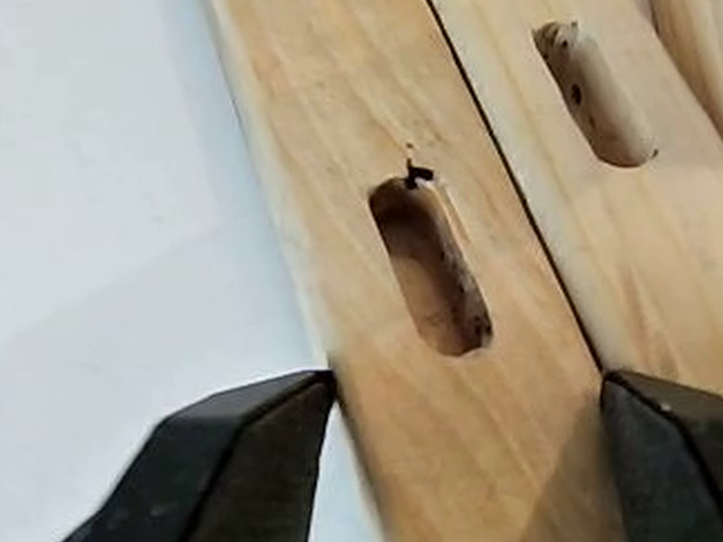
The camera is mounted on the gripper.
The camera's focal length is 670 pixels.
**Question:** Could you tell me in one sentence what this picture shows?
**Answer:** It shows a close-up of light wooden pieces with rounded slots cut into them, lying beside a pale surface, with two dark gripper fingers at the bottom.

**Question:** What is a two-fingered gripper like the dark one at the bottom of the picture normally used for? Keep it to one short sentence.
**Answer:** It is used to grasp and hold objects.

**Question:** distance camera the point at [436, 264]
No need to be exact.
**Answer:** Roughly 104 millimeters

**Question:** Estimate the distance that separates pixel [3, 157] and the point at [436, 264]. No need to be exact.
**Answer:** Roughly 87 millimeters

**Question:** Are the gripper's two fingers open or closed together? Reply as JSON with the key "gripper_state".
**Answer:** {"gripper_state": "open"}

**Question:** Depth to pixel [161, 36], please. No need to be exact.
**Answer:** Roughly 156 millimeters

